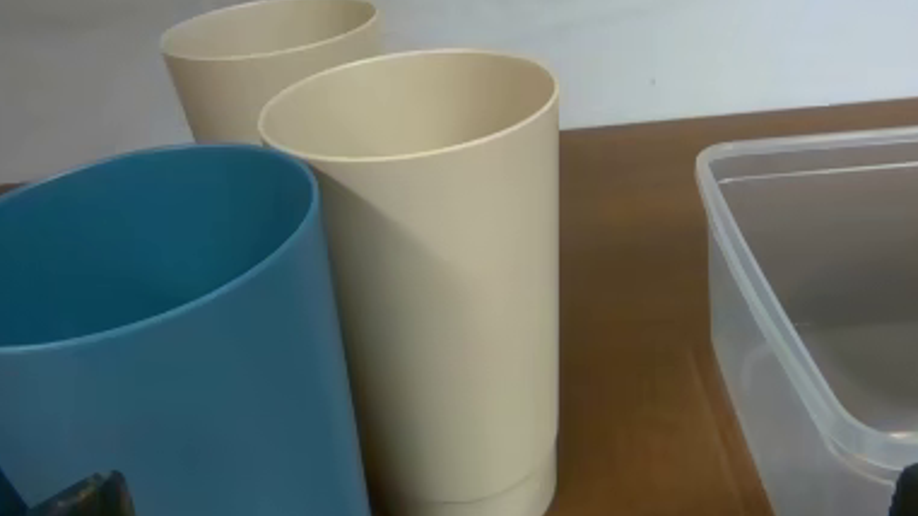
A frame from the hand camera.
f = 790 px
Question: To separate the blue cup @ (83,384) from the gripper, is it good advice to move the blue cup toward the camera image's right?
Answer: no

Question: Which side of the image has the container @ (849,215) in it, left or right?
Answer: right

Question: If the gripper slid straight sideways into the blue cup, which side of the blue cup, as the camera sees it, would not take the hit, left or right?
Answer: left

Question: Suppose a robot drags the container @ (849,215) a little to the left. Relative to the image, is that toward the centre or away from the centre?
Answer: toward the centre

